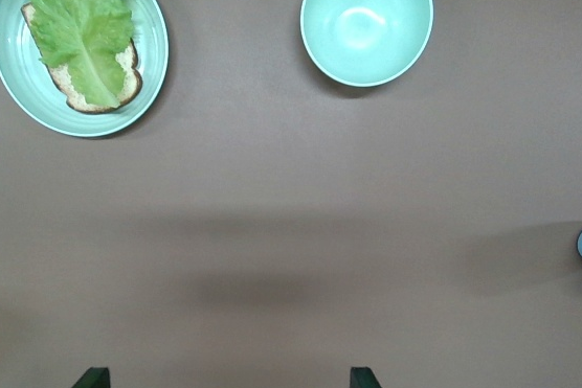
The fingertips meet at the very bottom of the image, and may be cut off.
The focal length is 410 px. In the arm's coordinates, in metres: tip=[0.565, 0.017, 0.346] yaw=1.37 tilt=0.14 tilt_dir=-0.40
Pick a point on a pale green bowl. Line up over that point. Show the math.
Pale green bowl: pixel (365, 22)
Going straight down, the gripper lands at: (256, 209)
Gap right in the image ≈ 0.127 m
Gap up in the image ≈ 0.213 m
Image right, in the arm's axes = (cos(yaw), sin(yaw)) = (cos(1.37), sin(1.37)) = (0.199, 0.980)
Image up, in the arm's axes = (-sin(yaw), cos(yaw)) = (-0.980, 0.199)
Move = gap right × image right + gap up × image up = 0.127 × (0.199, 0.980) + 0.213 × (-0.980, 0.199) = (-0.183, 0.167) m
Target = tip + move = (0.565, 0.017) + (-0.183, 0.167) = (0.382, 0.184) m
Distance to move = √((-0.183)² + 0.167²) = 0.248 m
Lined up to begin with (within 0.02 m)? 0.248 ≥ 0.02, so no
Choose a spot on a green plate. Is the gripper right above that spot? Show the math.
Green plate: pixel (153, 31)
Going straight down, the gripper lands at: (256, 209)
Gap right in the image ≈ -0.113 m
Gap up in the image ≈ 0.210 m
Image right, in the arm's axes = (cos(yaw), sin(yaw)) = (cos(1.37), sin(1.37)) = (0.199, 0.980)
Image up, in the arm's axes = (-sin(yaw), cos(yaw)) = (-0.980, 0.199)
Move = gap right × image right + gap up × image up = -0.113 × (0.199, 0.980) + 0.210 × (-0.980, 0.199) = (-0.228, -0.069) m
Target = tip + move = (0.565, 0.017) + (-0.228, -0.069) = (0.337, -0.052) m
Distance to move = √((-0.228)² + (-0.069)²) = 0.238 m
Lined up (within 0.02 m)? 0.238 ≥ 0.02, so no
